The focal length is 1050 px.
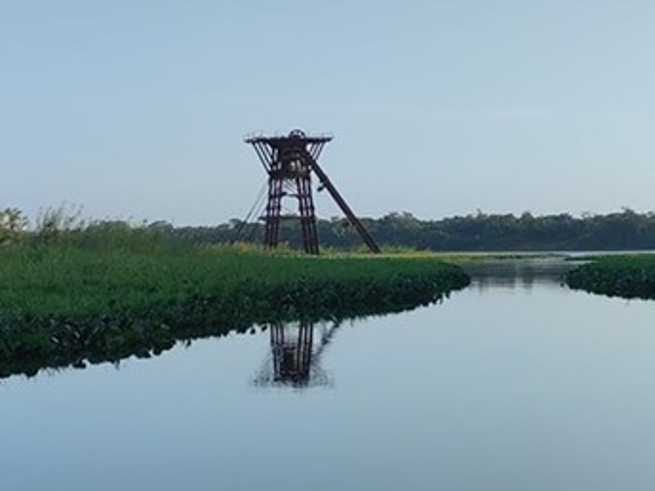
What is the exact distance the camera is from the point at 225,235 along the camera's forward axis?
188 ft

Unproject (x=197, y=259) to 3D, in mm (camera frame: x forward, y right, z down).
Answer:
(25785, -3185, 341)

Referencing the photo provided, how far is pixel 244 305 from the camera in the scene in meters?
19.7

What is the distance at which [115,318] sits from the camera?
1473 centimetres

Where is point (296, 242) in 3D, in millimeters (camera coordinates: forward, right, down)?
(54746, -1614, -168)

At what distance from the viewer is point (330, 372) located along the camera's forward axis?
12325 mm

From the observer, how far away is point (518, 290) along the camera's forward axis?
32.2m

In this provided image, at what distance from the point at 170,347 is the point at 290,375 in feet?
10.2

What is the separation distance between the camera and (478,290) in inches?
1292

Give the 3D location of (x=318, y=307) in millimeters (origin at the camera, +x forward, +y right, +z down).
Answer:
(23839, -182, 1399)

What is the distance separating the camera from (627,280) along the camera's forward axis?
3141 cm

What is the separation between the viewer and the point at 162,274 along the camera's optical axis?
65.6 ft

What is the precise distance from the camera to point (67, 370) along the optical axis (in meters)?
12.0
